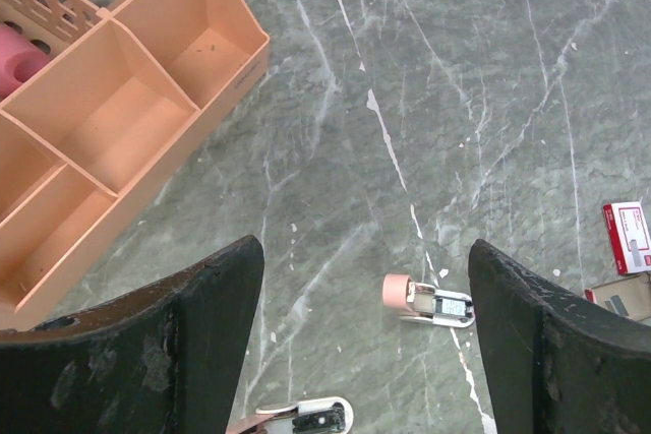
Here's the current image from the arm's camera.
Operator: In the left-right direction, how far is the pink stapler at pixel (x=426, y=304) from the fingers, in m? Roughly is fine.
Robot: 0.04 right
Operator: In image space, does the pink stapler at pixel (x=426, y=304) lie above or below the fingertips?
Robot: below
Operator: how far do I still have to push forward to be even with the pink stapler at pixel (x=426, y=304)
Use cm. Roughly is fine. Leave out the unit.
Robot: 7
